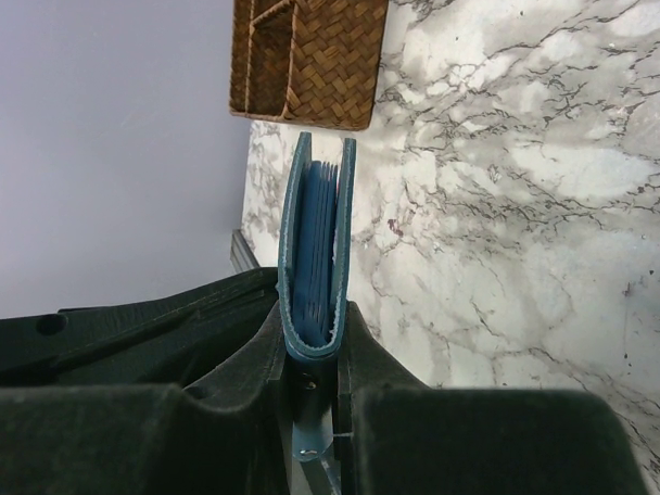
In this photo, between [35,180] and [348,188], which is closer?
[348,188]

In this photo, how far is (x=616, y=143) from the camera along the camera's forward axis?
7.24 inches

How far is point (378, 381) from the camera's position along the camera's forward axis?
0.078 meters

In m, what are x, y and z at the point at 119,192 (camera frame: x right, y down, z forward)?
(-0.390, -0.102, 0.796)

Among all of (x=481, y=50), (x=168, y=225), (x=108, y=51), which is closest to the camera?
(x=481, y=50)

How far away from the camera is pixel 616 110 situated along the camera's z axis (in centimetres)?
18.4

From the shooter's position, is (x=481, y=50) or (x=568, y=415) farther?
(x=481, y=50)

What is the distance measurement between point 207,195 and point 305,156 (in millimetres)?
773

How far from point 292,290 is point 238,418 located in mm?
61

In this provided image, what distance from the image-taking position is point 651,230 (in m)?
0.171

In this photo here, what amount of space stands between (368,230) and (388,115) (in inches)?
3.97

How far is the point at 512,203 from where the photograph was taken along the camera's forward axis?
0.237 m

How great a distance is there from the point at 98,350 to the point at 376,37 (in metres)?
0.322

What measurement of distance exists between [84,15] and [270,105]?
422 millimetres

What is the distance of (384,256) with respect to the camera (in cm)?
36.1

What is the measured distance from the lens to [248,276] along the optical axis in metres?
0.157

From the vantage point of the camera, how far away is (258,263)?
0.736 metres

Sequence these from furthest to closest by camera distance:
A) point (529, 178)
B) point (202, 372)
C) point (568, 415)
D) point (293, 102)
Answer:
point (293, 102), point (529, 178), point (202, 372), point (568, 415)

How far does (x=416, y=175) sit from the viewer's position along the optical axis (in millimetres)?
320

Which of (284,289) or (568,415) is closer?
(568,415)

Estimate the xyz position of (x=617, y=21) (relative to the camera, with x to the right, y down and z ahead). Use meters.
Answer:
(0.126, -0.100, 0.184)

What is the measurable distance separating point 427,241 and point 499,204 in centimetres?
7.2

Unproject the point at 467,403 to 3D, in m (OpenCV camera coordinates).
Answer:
(0.011, 0.012, 0.032)
